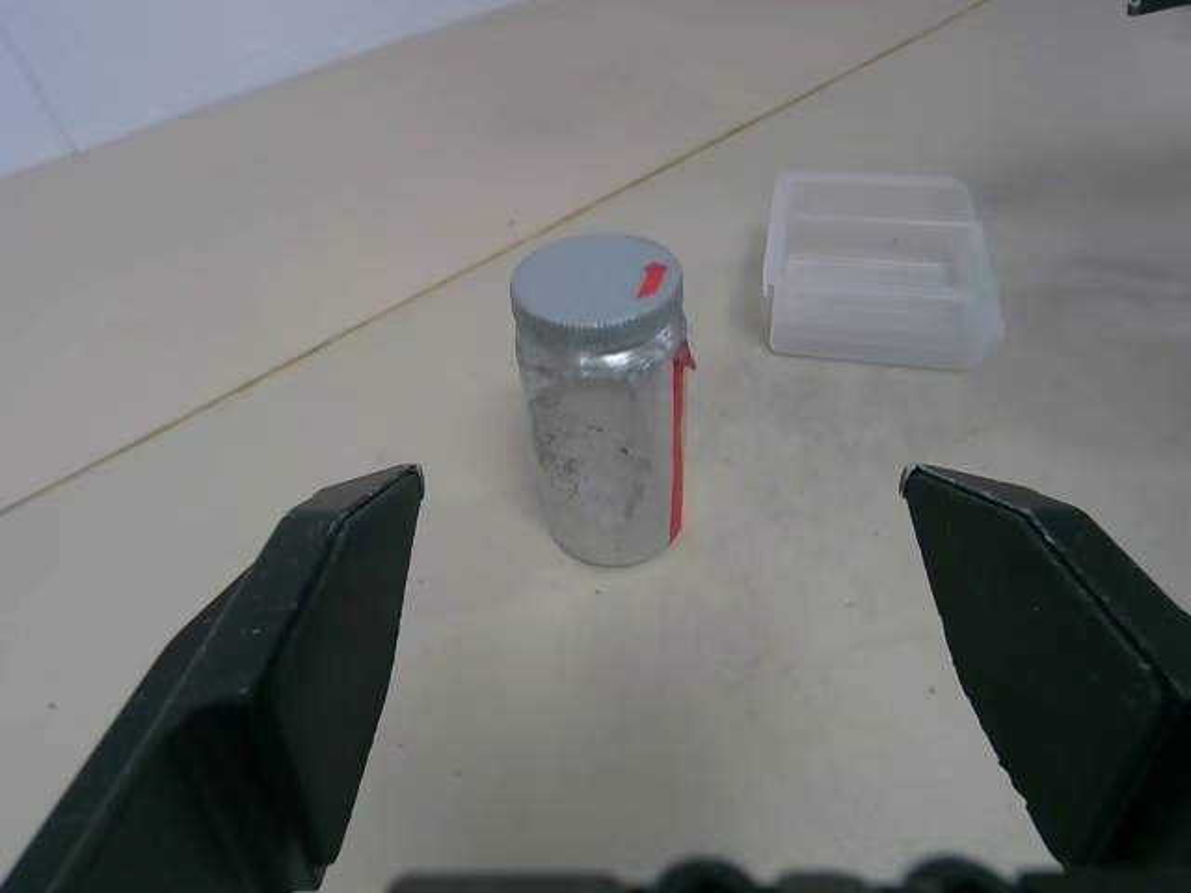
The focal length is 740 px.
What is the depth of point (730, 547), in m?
0.262
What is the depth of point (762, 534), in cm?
26.5
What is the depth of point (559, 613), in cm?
24.9
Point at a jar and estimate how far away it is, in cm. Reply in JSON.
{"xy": [600, 421], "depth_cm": 21.4}
